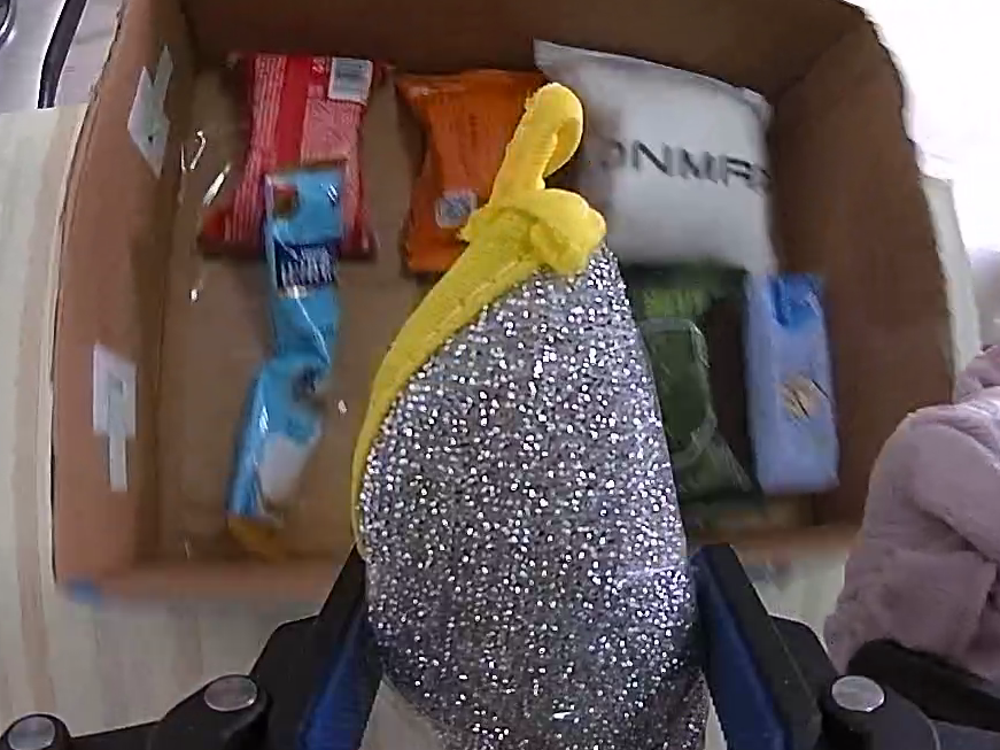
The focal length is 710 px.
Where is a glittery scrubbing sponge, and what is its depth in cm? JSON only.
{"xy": [535, 546], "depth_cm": 9.6}
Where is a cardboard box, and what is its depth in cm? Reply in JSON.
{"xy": [896, 146], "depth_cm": 29.2}
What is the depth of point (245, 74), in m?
0.284
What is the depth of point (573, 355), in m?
0.100
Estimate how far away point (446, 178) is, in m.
0.302
